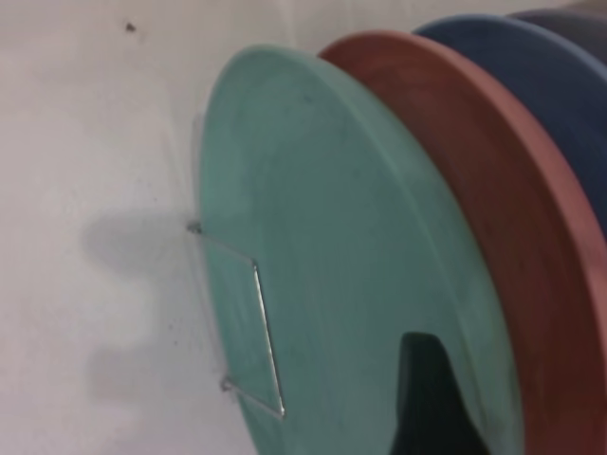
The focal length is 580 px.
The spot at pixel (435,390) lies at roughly 4 in from the camera.
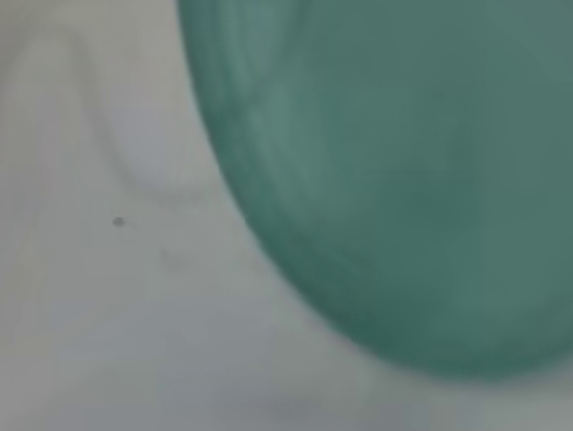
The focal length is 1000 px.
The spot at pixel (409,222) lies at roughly 14 in from the camera.
